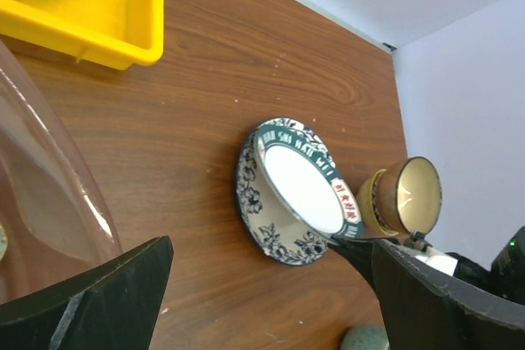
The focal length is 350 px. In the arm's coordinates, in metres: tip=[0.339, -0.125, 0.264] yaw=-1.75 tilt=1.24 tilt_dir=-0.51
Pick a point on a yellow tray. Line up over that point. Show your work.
Yellow tray: pixel (101, 18)
Spot straight below the gripper: (92, 264)
Offset right in the image ≈ -0.029 m, ignoring height (the point only appears right of the landing spot because of the viewpoint)
Offset up in the image ≈ 0.253 m
Image right, in the arm's axes = (cos(yaw), sin(yaw)) = (cos(-1.75), sin(-1.75)) = (-0.178, -0.984)
Image up, in the arm's axes = (-sin(yaw), cos(yaw)) = (0.984, -0.178)
Move = offset right × image right + offset up × image up = -0.029 × (-0.178, -0.984) + 0.253 × (0.984, -0.178) = (0.254, -0.016) m
Target = tip + move = (0.339, -0.125) + (0.254, -0.016) = (0.593, -0.141) m
Distance to move = √(0.254² + (-0.016)²) = 0.255 m
Already lined up (within 0.02 m)? 0.255 ≥ 0.02, so no
